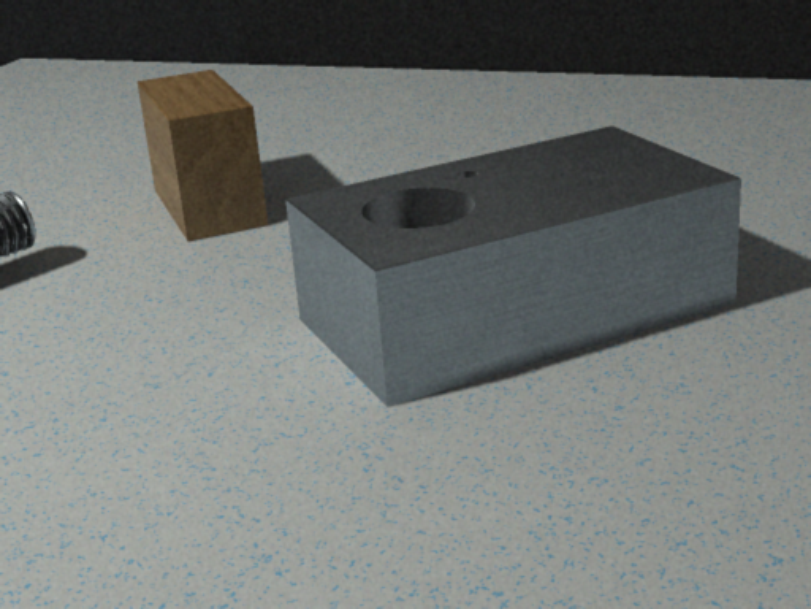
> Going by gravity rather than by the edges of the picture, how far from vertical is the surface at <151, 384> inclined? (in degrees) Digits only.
90
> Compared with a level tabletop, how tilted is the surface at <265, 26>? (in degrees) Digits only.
90
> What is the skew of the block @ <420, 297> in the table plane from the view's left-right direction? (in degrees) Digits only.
26
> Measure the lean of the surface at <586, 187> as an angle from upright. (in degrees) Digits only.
90
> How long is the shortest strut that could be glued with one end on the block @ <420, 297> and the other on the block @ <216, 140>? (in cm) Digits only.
7.6
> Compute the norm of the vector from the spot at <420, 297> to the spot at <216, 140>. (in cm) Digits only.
13.6
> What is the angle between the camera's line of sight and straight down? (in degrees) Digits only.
65
